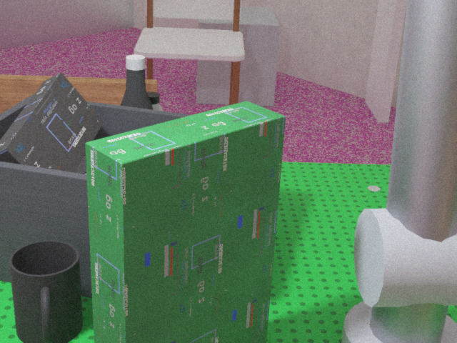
The Euclidean distance from the mug at 46,291 to the box at 51,128 measures 10.5 in.
In this image, the depth of the mug at 46,291 is roughly 29.8 in.
The Euclidean distance from the surface at 278,178 to the surface at 50,309 measures 11.3 in.
The camera is separated from the box at 51,128 by 37.0 in.
